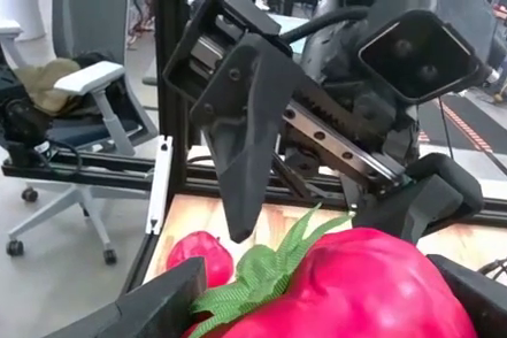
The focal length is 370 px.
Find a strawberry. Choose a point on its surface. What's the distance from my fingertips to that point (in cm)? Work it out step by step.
Where the fingertips would meet: at (312, 271), depth ≈ 10.9 cm
Strawberry: at (335, 328), depth ≈ 6.1 cm
Forward = object depth − fingertip depth = 6.1 − 10.9 = -4.8 cm
Right of the fingertips ≈ -0.1 cm
Down from the fingertips ≈ 0.1 cm
Straight-line distance = √(forward² + right² + down²) = √((-4.8)² + (-0.1)² + 0.1²) = 4.8 cm
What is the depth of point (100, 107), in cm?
127.1
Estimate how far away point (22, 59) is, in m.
1.497
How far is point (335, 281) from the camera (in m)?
0.068
